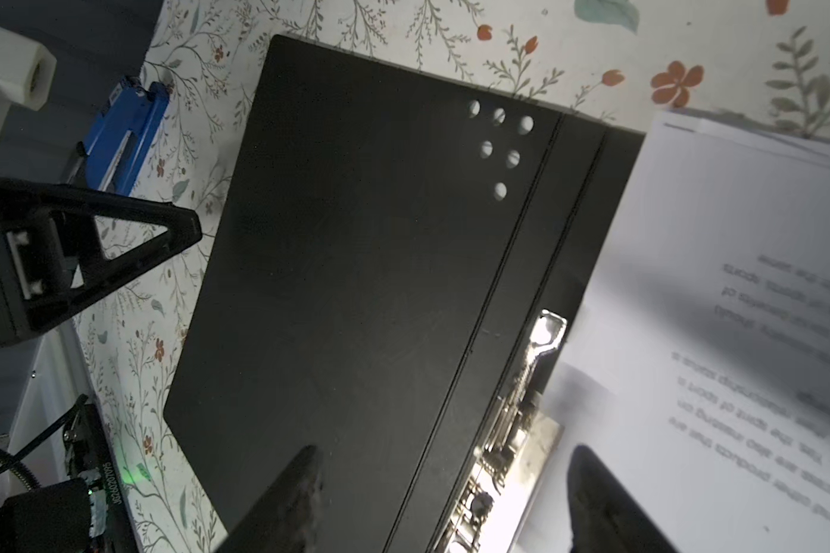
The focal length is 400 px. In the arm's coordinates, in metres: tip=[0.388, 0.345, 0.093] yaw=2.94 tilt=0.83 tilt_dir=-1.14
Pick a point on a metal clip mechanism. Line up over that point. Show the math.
Metal clip mechanism: pixel (512, 453)
Where the gripper would land: (549, 405)
Gap right in the image ≈ -0.018 m
Gap up in the image ≈ -0.019 m
Image right, in the arm's axes = (cos(yaw), sin(yaw)) = (cos(2.94), sin(2.94)) = (-0.980, 0.200)
Image up, in the arm's axes = (-sin(yaw), cos(yaw)) = (-0.200, -0.980)
Move = gap right · image right + gap up · image up = -0.018 · (-0.980, 0.200) + (-0.019) · (-0.200, -0.980) = (0.021, 0.015) m
New position = tip + move = (0.388, 0.345) + (0.021, 0.015) = (0.409, 0.360) m
Length of the move = √(0.021² + 0.015²) = 0.026 m
Already lined up (within 0.02 m)? 0.026 ≥ 0.02, so no
